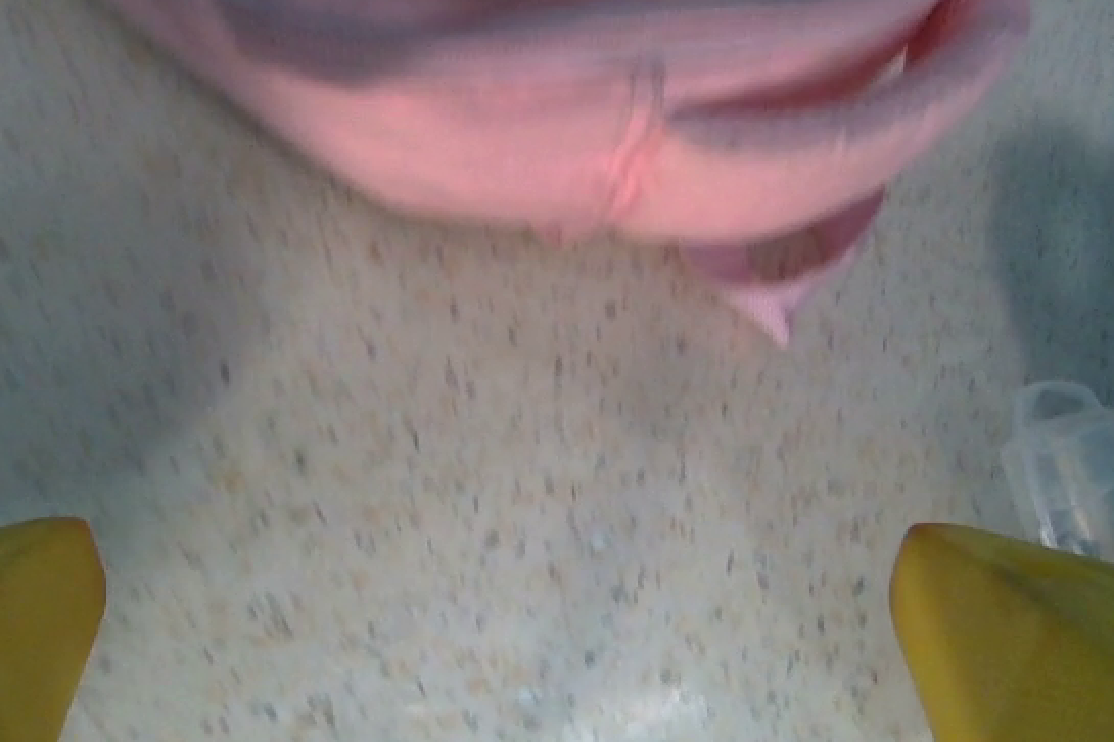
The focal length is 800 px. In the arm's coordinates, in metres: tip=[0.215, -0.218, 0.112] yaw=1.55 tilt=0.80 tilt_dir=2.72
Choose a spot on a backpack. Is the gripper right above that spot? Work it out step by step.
Backpack: pixel (675, 15)
Where the gripper would land: (331, 520)
Offset right in the picture: about 0.054 m
Offset up in the picture: about 0.104 m
Picture right, in the arm's axes = (cos(yaw), sin(yaw)) = (cos(1.55), sin(1.55)) = (0.021, 1.000)
Picture up, in the arm's axes = (-sin(yaw), cos(yaw)) = (-1.000, 0.021)
Move = offset right * picture right + offset up * picture up = 0.054 * (0.021, 1.000) + 0.104 * (-1.000, 0.021) = (-0.103, 0.056) m
New position = tip + move = (0.215, -0.218) + (-0.103, 0.056) = (0.112, -0.162) m
Length of the move = sqrt((-0.103)^2 + 0.056^2) = 0.117 m
Lined up (within 0.02 m)? 0.117 >= 0.02, so no
